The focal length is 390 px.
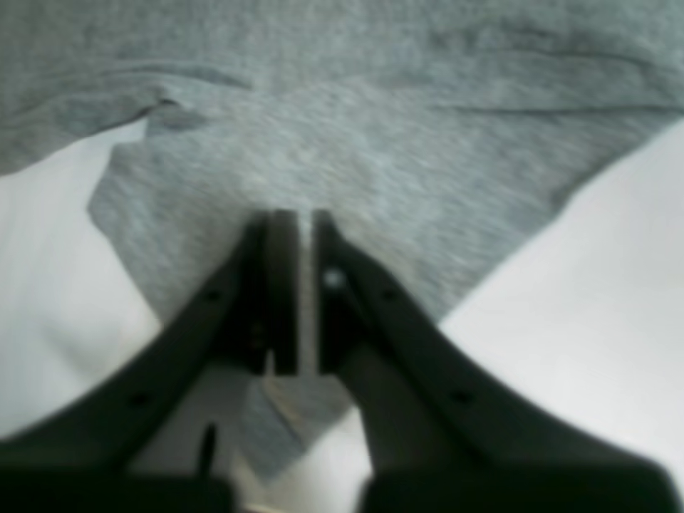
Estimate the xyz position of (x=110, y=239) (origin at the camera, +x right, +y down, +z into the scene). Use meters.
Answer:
(-0.120, -0.009, 0.191)

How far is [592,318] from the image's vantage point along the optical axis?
14.6 centimetres

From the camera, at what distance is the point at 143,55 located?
20.1cm

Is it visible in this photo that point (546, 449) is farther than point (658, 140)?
No

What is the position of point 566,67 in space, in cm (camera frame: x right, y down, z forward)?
(8.5, -7.2, 15.7)

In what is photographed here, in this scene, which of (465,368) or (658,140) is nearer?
(465,368)

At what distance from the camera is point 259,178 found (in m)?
0.177

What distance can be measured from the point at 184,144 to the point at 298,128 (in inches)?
2.32

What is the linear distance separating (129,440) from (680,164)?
0.605 feet

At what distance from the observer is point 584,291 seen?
0.486 feet

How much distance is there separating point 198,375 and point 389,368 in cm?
3.3

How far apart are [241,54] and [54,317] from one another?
0.549 ft

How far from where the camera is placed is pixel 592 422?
142mm

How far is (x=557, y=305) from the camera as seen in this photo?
0.488 ft

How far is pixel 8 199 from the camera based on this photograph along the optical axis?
0.211 meters

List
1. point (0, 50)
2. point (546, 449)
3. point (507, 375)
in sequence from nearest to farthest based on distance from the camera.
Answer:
point (546, 449) → point (507, 375) → point (0, 50)

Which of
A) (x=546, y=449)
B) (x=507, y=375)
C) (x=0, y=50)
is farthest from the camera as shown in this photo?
(x=0, y=50)

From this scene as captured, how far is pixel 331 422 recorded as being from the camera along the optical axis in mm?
156

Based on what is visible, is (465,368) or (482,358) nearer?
(465,368)

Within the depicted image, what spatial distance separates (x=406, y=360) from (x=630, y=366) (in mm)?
117

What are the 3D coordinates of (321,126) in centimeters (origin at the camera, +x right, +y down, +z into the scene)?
(-1.0, -5.8, 17.5)

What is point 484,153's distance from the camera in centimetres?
16.0

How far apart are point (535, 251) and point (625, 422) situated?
6.3 cm
